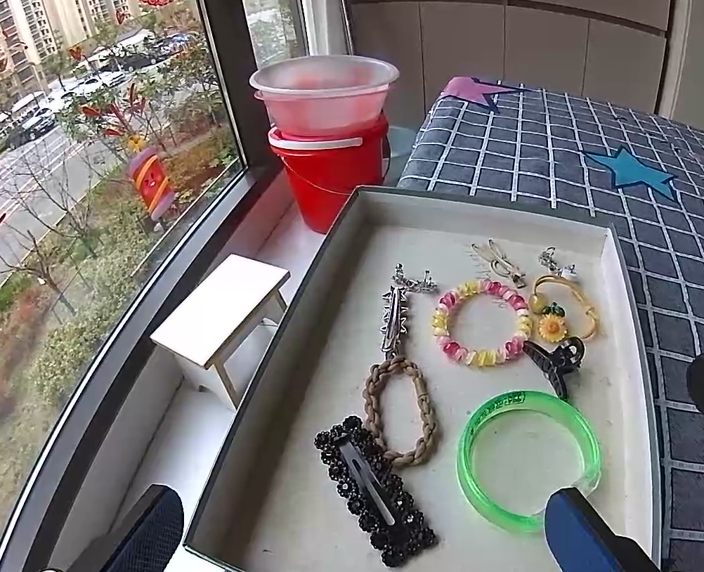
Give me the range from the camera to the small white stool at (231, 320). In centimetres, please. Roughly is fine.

84

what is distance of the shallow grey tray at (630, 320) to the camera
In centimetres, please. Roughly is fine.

23

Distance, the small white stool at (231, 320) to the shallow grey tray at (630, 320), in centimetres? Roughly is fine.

73

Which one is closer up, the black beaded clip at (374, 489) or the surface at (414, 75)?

black beaded clip at (374, 489)

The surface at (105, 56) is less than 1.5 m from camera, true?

Yes

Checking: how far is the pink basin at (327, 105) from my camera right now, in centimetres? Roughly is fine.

102

